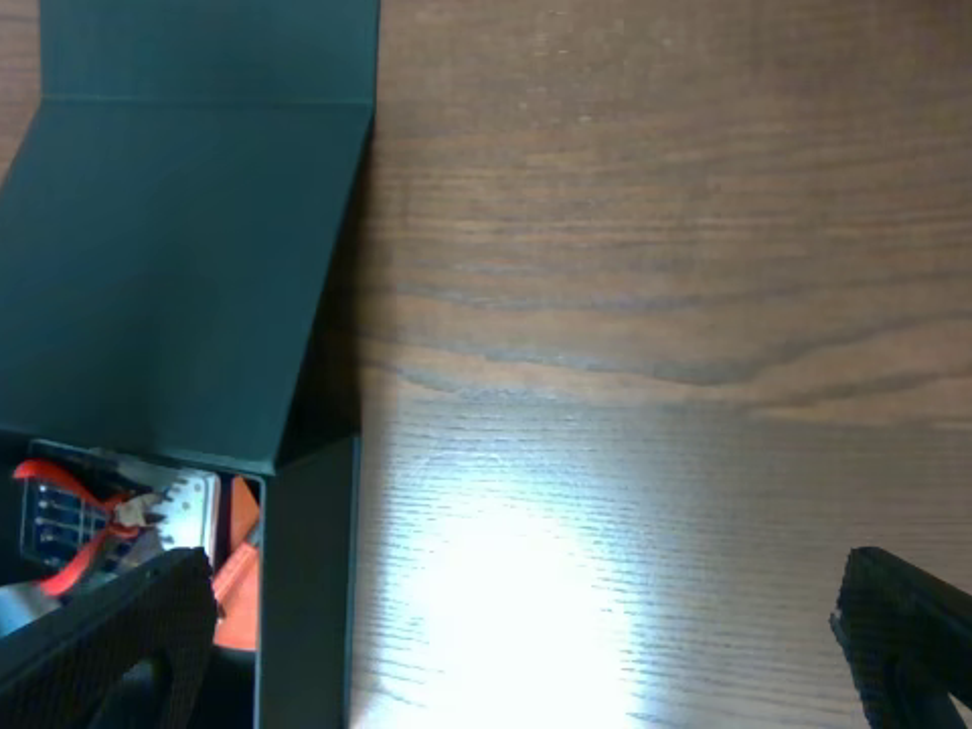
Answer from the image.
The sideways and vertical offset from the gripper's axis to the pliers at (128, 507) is 20.7 cm to the left and 14.1 cm down.
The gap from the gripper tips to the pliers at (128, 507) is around 32.5 cm.
